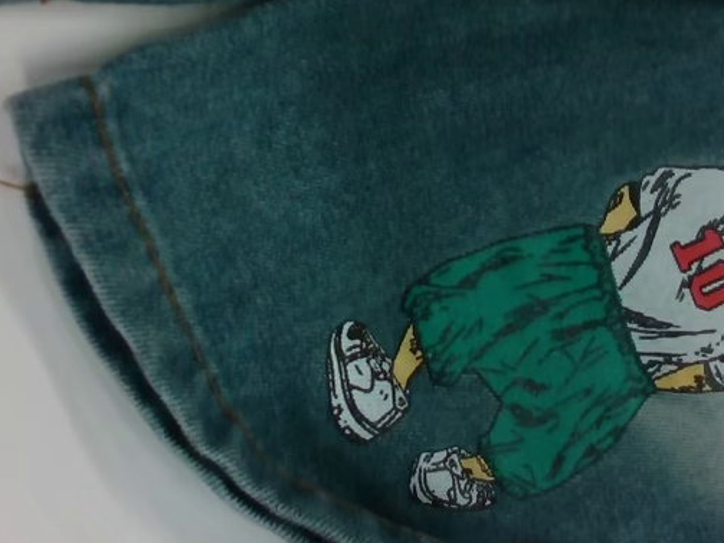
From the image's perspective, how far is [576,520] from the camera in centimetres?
21.2

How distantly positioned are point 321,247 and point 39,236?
5.9 cm

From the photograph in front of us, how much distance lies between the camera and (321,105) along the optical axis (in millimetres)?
197

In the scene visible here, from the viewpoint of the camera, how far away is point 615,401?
0.738 ft

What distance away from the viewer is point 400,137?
0.204m

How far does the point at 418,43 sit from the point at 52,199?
90 millimetres

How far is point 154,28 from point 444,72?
0.067 meters

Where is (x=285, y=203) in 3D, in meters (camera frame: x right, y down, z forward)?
(-0.017, -0.015, 0.192)

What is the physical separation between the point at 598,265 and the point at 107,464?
5.07 inches

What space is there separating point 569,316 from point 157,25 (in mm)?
120

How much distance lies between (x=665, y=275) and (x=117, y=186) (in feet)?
0.470

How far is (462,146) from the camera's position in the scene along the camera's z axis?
21.0cm

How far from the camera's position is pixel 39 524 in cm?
17.0

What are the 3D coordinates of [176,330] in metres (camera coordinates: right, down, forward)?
(-0.038, 0.012, 0.177)

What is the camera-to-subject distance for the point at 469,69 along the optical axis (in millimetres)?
211

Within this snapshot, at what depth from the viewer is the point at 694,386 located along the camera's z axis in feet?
0.769

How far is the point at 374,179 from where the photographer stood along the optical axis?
0.201 meters

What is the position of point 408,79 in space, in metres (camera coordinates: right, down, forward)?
(0.011, -0.045, 0.205)
